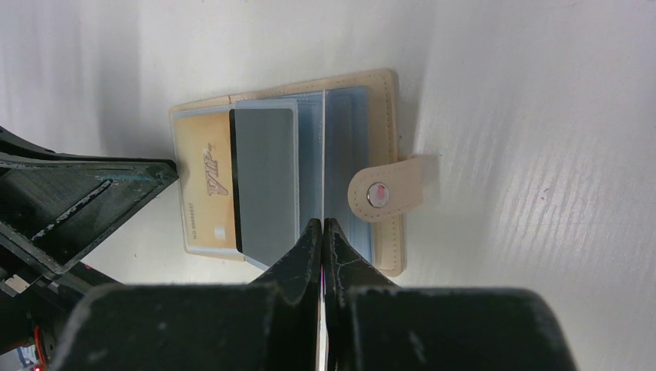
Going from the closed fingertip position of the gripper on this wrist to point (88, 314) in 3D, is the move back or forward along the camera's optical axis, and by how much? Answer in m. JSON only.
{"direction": "back", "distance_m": 0.117}

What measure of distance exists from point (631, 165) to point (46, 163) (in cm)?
28.0

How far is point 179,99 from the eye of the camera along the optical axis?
0.231 meters

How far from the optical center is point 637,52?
12.3 cm

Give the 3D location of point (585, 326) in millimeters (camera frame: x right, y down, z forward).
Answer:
(112, 61, 143)

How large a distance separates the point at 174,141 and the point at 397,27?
16.4cm

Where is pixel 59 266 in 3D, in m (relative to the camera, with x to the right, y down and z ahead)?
(-0.153, 0.046, 0.190)

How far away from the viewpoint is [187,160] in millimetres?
225

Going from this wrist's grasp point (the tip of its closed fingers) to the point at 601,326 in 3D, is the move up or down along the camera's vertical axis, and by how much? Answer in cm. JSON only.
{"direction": "down", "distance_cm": 4.3}

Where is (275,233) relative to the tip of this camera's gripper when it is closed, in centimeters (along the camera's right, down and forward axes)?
(-2.6, 0.9, 3.4)

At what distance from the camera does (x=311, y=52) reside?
0.182 m

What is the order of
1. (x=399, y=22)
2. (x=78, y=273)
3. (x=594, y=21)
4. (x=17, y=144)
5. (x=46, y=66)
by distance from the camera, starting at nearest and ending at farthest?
1. (x=594, y=21)
2. (x=399, y=22)
3. (x=17, y=144)
4. (x=46, y=66)
5. (x=78, y=273)

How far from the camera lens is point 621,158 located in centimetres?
12.9

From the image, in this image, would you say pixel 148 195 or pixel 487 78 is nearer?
pixel 487 78

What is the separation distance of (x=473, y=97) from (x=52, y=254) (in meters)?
0.239

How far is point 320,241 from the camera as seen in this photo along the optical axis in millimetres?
112

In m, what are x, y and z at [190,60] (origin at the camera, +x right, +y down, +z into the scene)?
(-0.090, -0.084, 0.222)

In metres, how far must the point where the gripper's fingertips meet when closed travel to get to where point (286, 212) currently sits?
0.034

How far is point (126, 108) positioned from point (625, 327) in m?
0.326

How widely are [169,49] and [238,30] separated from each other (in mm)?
62

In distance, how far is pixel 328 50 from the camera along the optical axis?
0.177 metres

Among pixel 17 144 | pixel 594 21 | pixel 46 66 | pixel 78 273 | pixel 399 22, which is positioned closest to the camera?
pixel 594 21

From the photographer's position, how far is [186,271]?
9.99 inches

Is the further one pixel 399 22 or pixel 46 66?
pixel 46 66

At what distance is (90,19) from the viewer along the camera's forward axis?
0.263 metres

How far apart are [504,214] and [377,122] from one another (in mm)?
73

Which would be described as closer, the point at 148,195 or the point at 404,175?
the point at 404,175
